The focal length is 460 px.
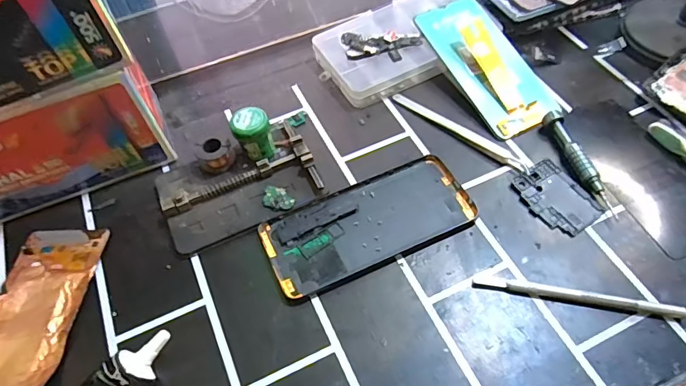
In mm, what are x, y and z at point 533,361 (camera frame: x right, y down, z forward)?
(126, 111, 292)

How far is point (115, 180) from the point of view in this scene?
1.386 ft

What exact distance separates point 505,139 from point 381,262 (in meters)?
0.164

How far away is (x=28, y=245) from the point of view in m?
0.388

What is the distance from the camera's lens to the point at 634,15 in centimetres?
50.0

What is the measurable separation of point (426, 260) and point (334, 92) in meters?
0.206

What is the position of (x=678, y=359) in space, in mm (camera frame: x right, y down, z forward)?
(220, 109, 286)

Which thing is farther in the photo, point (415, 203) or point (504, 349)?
point (415, 203)

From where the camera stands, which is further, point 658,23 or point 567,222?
point 658,23

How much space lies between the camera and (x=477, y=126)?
415 mm

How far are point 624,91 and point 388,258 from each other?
282mm

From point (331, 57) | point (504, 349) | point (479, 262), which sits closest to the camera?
point (504, 349)

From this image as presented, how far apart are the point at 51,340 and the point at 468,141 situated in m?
0.357

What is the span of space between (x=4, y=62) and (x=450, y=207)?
32.1 cm

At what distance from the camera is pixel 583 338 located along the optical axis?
11.80 inches

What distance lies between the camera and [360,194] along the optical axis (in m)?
0.384

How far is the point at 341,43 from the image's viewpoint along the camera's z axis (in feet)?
1.518

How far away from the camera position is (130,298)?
1.153 feet

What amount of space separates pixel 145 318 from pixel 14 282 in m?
0.112

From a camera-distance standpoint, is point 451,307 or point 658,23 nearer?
point 451,307

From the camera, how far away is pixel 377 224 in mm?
365

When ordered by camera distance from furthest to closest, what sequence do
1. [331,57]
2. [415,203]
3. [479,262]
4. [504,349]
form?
1. [331,57]
2. [415,203]
3. [479,262]
4. [504,349]

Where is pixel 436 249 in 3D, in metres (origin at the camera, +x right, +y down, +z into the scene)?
(0.073, 0.044, 0.351)
